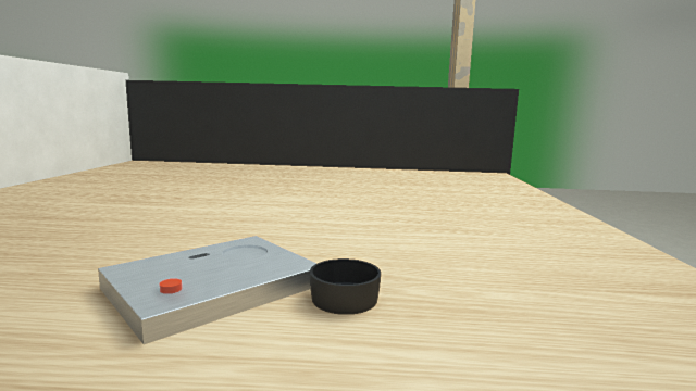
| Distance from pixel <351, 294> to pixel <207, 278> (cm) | 14.2 |
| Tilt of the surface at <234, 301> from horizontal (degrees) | 90 |
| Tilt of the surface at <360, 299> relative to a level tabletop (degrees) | 85 |
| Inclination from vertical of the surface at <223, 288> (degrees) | 89 |
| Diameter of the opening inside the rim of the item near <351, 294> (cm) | 6.4 |
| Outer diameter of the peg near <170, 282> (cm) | 1.9 |
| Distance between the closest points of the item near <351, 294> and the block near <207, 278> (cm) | 0.5 |
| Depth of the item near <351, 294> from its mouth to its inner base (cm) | 2.5 |
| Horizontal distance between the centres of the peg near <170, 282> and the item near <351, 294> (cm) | 16.1 |
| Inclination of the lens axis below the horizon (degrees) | 12 |
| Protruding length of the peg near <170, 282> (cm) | 0.7 |
